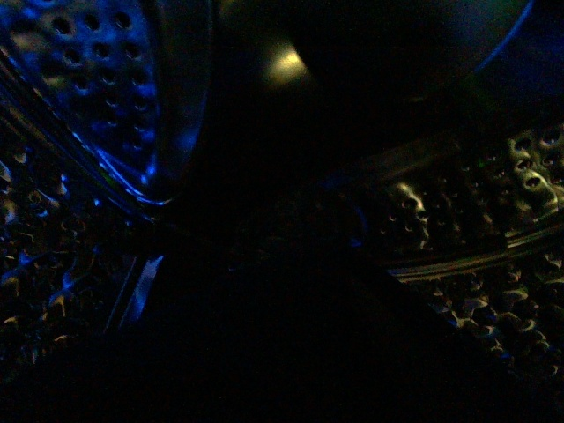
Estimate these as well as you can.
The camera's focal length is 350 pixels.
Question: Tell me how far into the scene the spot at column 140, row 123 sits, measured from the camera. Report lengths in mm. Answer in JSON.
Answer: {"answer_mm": 248}

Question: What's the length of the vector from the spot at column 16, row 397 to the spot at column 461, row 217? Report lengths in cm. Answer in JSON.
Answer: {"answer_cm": 32}

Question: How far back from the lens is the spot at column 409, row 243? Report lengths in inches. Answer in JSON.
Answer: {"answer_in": 13}

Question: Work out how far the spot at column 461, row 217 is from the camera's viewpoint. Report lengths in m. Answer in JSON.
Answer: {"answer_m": 0.30}

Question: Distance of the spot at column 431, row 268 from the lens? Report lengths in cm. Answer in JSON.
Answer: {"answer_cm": 31}

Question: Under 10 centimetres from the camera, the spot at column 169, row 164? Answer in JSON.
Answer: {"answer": false}

